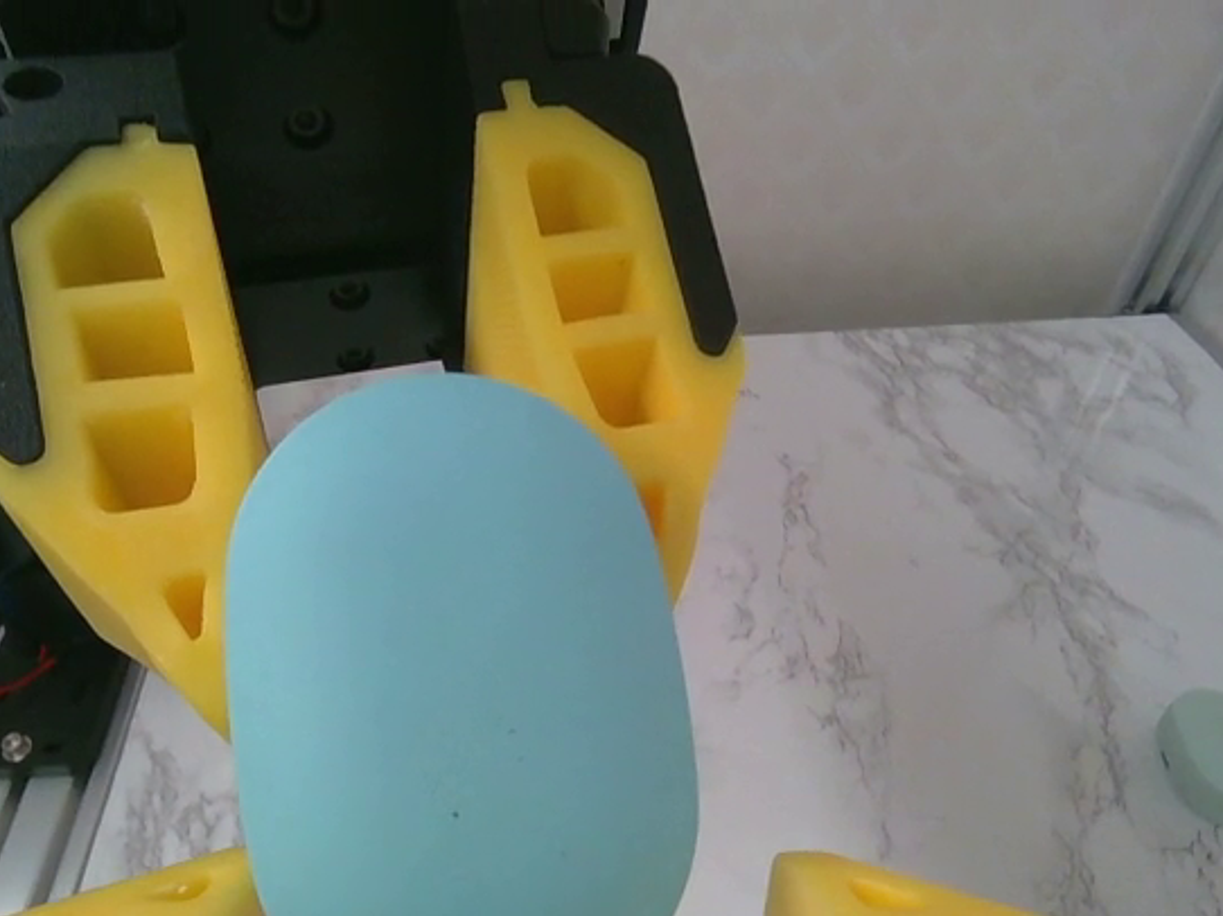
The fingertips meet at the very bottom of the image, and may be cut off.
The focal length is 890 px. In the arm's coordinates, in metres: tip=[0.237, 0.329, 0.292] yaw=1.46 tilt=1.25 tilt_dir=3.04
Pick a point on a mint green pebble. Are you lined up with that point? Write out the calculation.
Mint green pebble: at (1201, 732)
Where the gripper would land if lowered vertically: (531, 886)
Error right in the picture ≈ 0.294 m
Error up in the picture ≈ 0.185 m
Picture right, in the arm's axes = (cos(yaw), sin(yaw)) = (cos(1.46), sin(1.46)) = (0.111, 0.994)
Picture up, in the arm's axes = (-sin(yaw), cos(yaw)) = (-0.994, 0.111)
Move = error right × picture right + error up × picture up = 0.294 × (0.111, 0.994) + 0.185 × (-0.994, 0.111) = (-0.151, 0.313) m
Target = tip + move = (0.237, 0.329) + (-0.151, 0.313) = (0.086, 0.642) m
Distance to move = √((-0.151)² + 0.313²) = 0.348 m
Lined up (within 0.02 m)? 0.348 ≥ 0.02, so no
